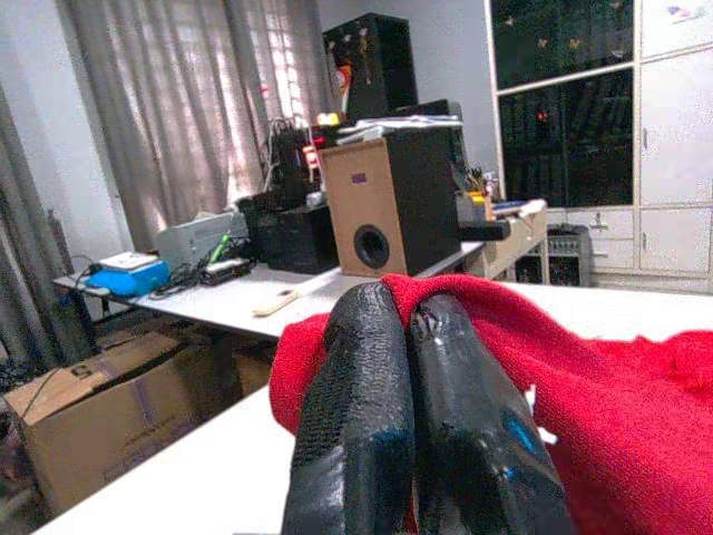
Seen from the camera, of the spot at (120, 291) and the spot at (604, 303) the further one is the spot at (120, 291).
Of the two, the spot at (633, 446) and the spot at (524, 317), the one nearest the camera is the spot at (633, 446).
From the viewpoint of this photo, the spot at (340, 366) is 2.7 inches away.
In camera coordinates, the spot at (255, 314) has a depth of 40.6 inches.
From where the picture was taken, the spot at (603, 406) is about 3.5 inches away.
